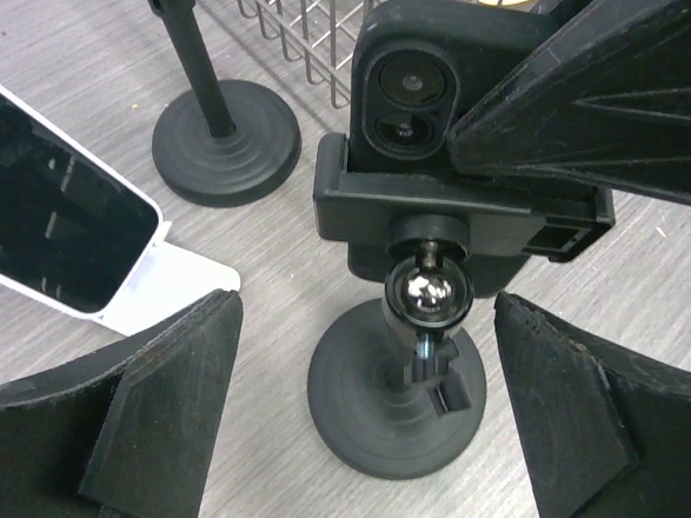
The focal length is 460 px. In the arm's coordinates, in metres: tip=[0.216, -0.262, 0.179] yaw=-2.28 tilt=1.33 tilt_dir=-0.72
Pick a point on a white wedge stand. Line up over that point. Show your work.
White wedge stand: pixel (164, 284)
Where the gripper would land: (359, 384)
Error right in the image ≈ -0.131 m
Error up in the image ≈ 0.065 m
Image right, in the arm's axes = (cos(yaw), sin(yaw)) = (cos(-2.28), sin(-2.28)) = (-0.651, -0.759)
Image up, in the arm's axes = (-sin(yaw), cos(yaw)) = (0.759, -0.651)
Move = error right × image right + error up × image up = -0.131 × (-0.651, -0.759) + 0.065 × (0.759, -0.651) = (0.135, 0.057) m
New position = tip + move = (0.216, -0.262) + (0.135, 0.057) = (0.351, -0.205) m
Distance to move = √(0.135² + 0.057²) = 0.147 m
Lined up already (within 0.02 m)? 0.147 ≥ 0.02, so no
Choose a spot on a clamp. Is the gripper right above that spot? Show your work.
Clamp: pixel (459, 205)
Where the gripper would land: (359, 384)
Error right in the image ≈ 0.026 m
Error up in the image ≈ 0.021 m
Image right, in the arm's axes = (cos(yaw), sin(yaw)) = (cos(-2.28), sin(-2.28)) = (-0.651, -0.759)
Image up, in the arm's axes = (-sin(yaw), cos(yaw)) = (0.759, -0.651)
Move = error right × image right + error up × image up = 0.026 × (-0.651, -0.759) + 0.021 × (0.759, -0.651) = (-0.001, -0.033) m
New position = tip + move = (0.216, -0.262) + (-0.001, -0.033) = (0.215, -0.295) m
Distance to move = √((-0.001)² + (-0.033)²) = 0.033 m
Lined up (within 0.02 m)? 0.033 ≥ 0.02, so no
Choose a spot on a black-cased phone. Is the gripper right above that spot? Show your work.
Black-cased phone: pixel (407, 99)
Where the gripper would land: (359, 384)
Error right in the image ≈ 0.008 m
Error up in the image ≈ 0.035 m
Image right, in the arm's axes = (cos(yaw), sin(yaw)) = (cos(-2.28), sin(-2.28)) = (-0.651, -0.759)
Image up, in the arm's axes = (-sin(yaw), cos(yaw)) = (0.759, -0.651)
Move = error right × image right + error up × image up = 0.008 × (-0.651, -0.759) + 0.035 × (0.759, -0.651) = (0.021, -0.029) m
New position = tip + move = (0.216, -0.262) + (0.021, -0.029) = (0.237, -0.291) m
Distance to move = √(0.021² + (-0.029)²) = 0.036 m
Lined up (within 0.02 m)? 0.036 ≥ 0.02, so no
